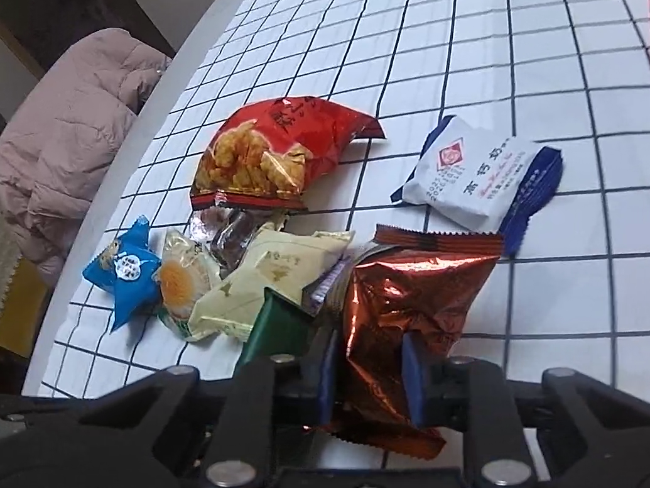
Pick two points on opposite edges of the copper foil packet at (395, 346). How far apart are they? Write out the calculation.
Physical span ≈ 6.8 cm
Edge pixels: (366, 443), (430, 233)
Apparent span = √((430 - 366)² + (443 - 233)²) = 220 px
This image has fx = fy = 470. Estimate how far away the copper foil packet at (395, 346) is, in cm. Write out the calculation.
Depth = focal length · physical span / apparent span = 470 · 6.8 / 220 = 14.5 cm
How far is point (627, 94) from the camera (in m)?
0.241
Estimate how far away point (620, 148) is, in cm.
22.4
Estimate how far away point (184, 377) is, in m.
0.086
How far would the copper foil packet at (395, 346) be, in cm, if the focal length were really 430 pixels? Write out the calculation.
Depth = focal length · physical span / apparent span = 430 · 6.8 / 220 = 13.3 cm
